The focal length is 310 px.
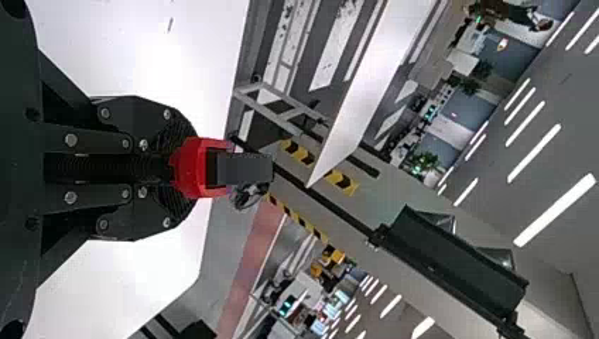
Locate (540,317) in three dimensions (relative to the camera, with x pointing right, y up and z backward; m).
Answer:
(1.666, -1.034, -2.102)

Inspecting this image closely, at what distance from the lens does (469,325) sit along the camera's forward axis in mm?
2446

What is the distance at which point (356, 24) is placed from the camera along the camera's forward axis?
2.516 metres

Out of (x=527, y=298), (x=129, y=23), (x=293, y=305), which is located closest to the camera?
(x=129, y=23)

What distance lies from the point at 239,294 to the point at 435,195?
3.702 metres

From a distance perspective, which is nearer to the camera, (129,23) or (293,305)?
(129,23)

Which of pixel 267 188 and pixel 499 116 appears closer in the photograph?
pixel 267 188

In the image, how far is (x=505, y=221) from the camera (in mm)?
4759

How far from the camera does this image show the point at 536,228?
365.0 cm

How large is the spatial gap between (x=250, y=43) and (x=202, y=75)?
1.350m

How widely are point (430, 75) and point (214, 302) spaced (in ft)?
18.535

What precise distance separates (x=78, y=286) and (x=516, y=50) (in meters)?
13.248

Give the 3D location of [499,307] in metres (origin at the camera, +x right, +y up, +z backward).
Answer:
(1.030, -0.719, -1.564)

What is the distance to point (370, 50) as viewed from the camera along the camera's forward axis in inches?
42.13

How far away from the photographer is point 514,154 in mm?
6508

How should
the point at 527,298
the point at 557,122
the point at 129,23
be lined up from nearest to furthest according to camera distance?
the point at 129,23, the point at 527,298, the point at 557,122

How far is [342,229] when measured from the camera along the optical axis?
2.787m

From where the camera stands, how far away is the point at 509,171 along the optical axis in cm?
609.7

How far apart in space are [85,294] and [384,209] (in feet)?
7.617

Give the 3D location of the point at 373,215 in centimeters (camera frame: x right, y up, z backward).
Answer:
(62.7, -40.2, -259.8)

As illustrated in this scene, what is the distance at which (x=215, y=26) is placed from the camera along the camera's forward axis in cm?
44.3

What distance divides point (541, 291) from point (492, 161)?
21.171 feet

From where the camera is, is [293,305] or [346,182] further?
[293,305]
